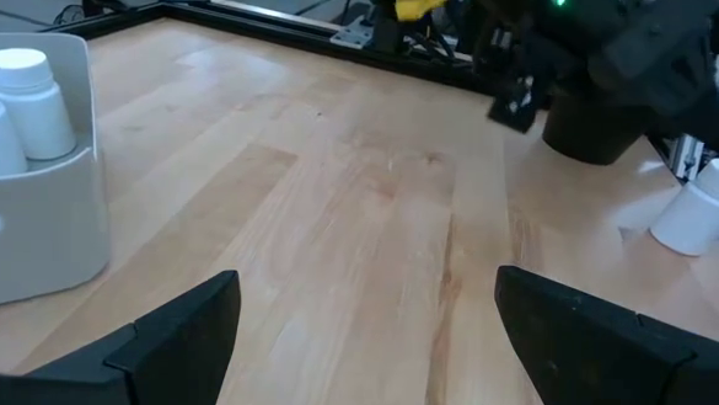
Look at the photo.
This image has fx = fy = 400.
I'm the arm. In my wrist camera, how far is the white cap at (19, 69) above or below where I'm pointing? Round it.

5 centimeters up

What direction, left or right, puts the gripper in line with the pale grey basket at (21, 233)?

left

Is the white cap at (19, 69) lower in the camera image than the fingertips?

no

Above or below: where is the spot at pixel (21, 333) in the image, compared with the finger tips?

below

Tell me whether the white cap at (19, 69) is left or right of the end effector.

left

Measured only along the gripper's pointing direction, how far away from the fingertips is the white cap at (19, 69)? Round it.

~18 centimeters

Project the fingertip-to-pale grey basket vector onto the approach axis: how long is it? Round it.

~7 centimeters

